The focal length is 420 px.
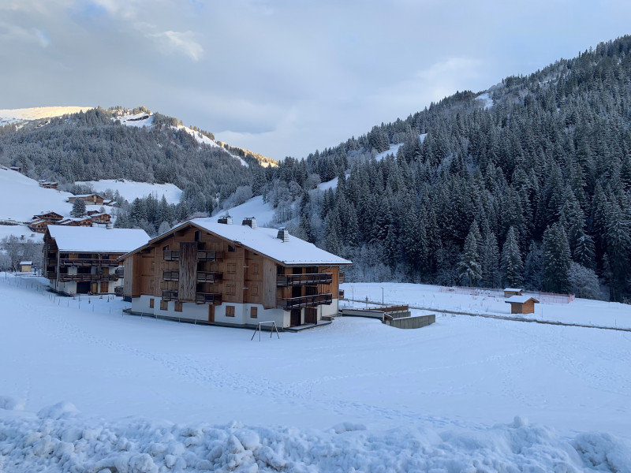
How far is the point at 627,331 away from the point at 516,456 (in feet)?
122

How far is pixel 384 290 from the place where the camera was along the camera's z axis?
6775 centimetres

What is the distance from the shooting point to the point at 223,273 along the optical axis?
1368 inches

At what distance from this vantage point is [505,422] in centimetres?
1250

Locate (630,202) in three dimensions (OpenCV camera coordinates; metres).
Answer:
(51.32, -5.46, 68.38)

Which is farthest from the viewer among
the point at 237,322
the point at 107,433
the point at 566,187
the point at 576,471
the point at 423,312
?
the point at 566,187

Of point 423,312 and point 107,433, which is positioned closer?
point 107,433

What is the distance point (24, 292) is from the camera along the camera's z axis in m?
49.8

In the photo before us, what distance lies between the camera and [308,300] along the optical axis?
112 feet

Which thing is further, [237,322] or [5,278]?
[5,278]

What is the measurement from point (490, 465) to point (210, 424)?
616 cm

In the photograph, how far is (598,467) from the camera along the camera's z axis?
24.5 ft

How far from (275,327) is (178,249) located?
42.2ft

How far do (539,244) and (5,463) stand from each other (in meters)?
85.3

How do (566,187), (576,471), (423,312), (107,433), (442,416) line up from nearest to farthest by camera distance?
(576,471), (107,433), (442,416), (423,312), (566,187)

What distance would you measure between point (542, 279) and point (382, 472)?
72975 millimetres

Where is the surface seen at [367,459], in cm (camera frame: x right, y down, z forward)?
(97, 412, 777)

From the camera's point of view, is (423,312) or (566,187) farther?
(566,187)

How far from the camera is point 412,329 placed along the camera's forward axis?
35.4m

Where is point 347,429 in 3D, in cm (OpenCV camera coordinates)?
(73, 443, 965)

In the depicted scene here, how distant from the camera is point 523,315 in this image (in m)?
43.2

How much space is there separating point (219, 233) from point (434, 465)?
2884 centimetres

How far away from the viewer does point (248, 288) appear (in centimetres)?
3391
